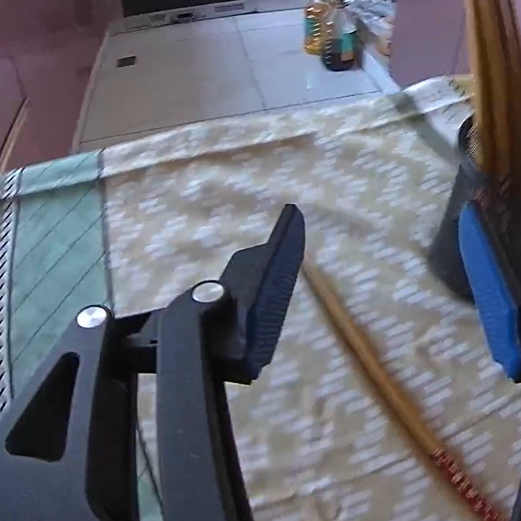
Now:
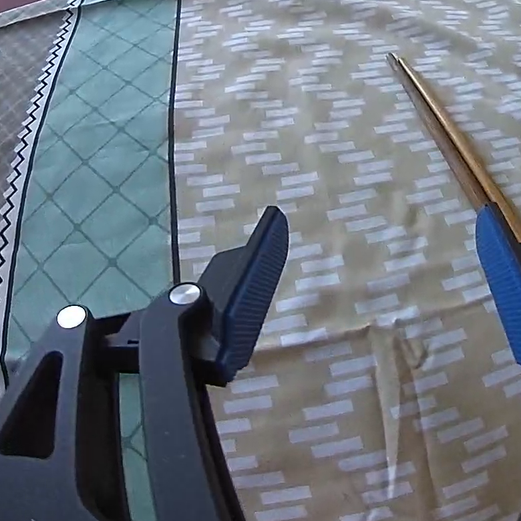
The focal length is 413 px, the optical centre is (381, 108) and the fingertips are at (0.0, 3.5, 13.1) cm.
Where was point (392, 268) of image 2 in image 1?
[307, 450]
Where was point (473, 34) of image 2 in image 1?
[371, 209]
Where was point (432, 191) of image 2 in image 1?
[335, 384]
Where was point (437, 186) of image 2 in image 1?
[339, 379]
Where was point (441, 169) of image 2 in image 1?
[341, 363]
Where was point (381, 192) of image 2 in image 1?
[292, 389]
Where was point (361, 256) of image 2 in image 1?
[283, 443]
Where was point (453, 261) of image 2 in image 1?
[356, 441]
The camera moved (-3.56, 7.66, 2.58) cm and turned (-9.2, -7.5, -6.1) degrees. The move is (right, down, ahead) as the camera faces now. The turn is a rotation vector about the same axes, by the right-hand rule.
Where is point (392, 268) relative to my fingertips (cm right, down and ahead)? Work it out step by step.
In image 1: (307, 450)
Lens distortion: too large to triangulate
Estimated depth ≈ 14.9 cm
Right of the camera ≈ 0.4 cm
Down from the camera ≈ 6.1 cm
From the fingertips = (right, down, depth) − fingertips = (0.4, 6.1, 14.9) − (0.0, 3.5, 13.1) = (0.4, 2.6, 1.8) cm
Between the fingers? no
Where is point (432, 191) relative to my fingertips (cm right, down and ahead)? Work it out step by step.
In image 1: (335, 384)
Lens distortion: too large to triangulate
Estimated depth ≈ 17.7 cm
Right of the camera = (x − centre x) × depth / focal length = (432 − 381) × 17.7 / 413 = 2.2 cm
Down from the camera = (y − centre y) × depth / focal length = (191 − 108) × 17.7 / 413 = 3.6 cm
From the fingertips = (right, down, depth) − fingertips = (2.2, 3.6, 17.7) − (0.0, 3.5, 13.1) = (2.2, 0.1, 4.6) cm
Between the fingers? no
